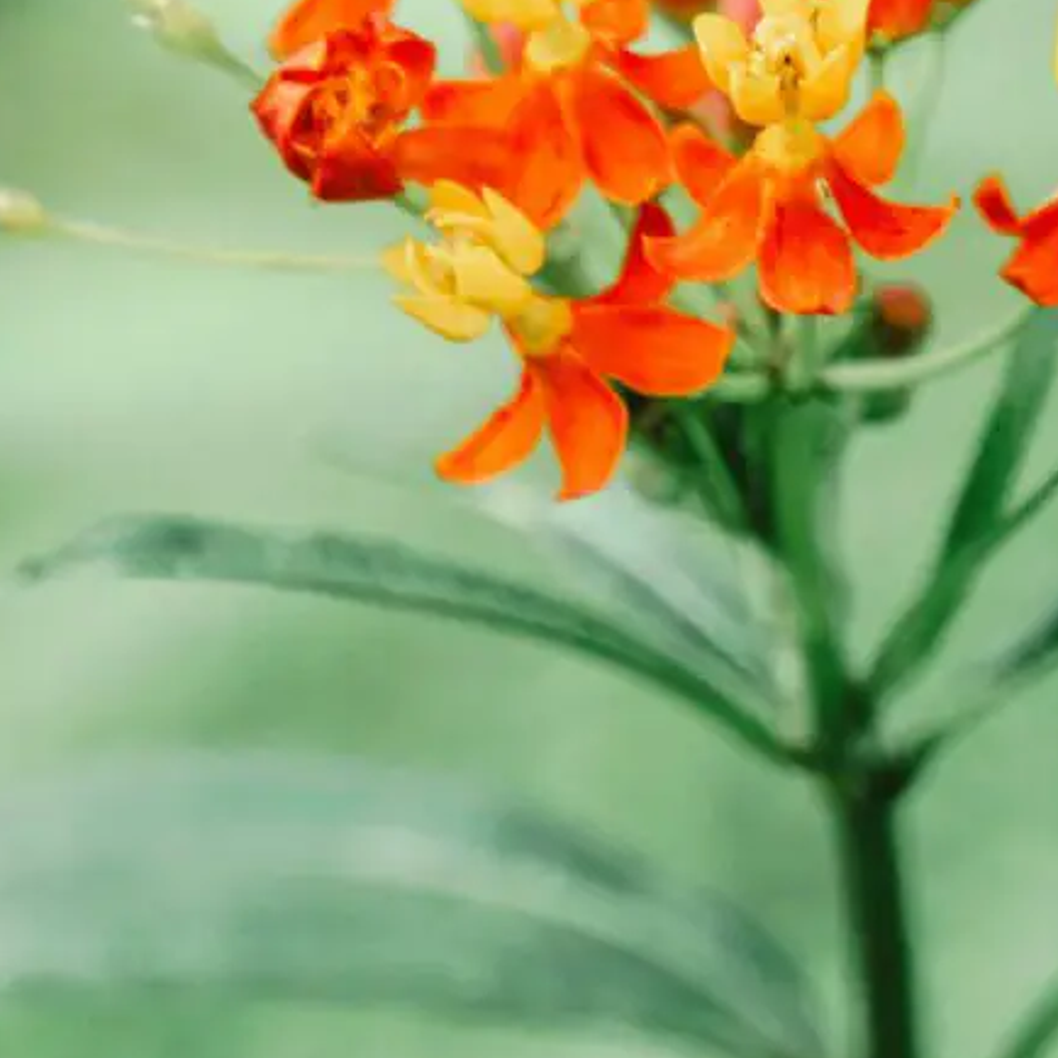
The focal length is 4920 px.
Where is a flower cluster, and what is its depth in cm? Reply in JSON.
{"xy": [671, 103], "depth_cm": 21.2}
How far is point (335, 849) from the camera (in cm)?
26.1
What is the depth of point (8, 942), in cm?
25.7
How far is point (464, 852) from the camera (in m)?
0.26
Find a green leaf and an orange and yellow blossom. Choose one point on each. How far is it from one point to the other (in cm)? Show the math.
Green leaf: pixel (415, 596), depth ≈ 21.6 cm
Orange and yellow blossom: pixel (549, 59), depth ≈ 20.3 cm
Offset in the image plane ≈ 2.3 cm
Depth offset = 21.6 - 20.3 = 1.3 cm
Distance = √(offset in the image plane² + depth offset²) = √(2.3² + 1.3²) = 2.6 cm
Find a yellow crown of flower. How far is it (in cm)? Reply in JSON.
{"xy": [788, 47], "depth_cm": 20.2}
